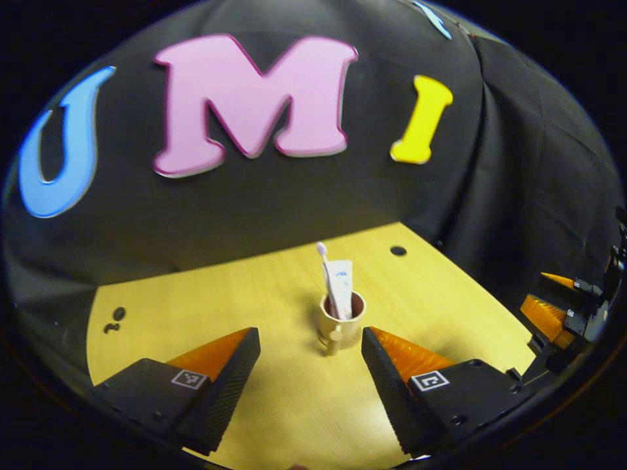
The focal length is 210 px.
(1) Which sits further from the lens, pixel (169, 353) or the wooden desktop at (236, 294)? Reply in plain English.
Solution: That's the wooden desktop at (236, 294).
(2) Estimate how far from the lens pixel (238, 211) is. Roughly is fine. Reply in plain English.
Solution: Around 16in.
(3) Which is further off, pixel (396, 350) or the beige cup at (348, 325)? Reply in plain English.
Solution: The beige cup at (348, 325) is more distant.
(4) Determine whether pixel (418, 207) or pixel (410, 331) is closer to the camera. Reply in plain English.
Solution: Pixel (410, 331), it seems.
(5) 5.3in: is pixel (236, 354) farther than that from the camera?
Solution: nope
(6) Please report the distance between the lens and pixel (488, 208). Roughly is fine. Reply in plain English.
Solution: Close to 23in.
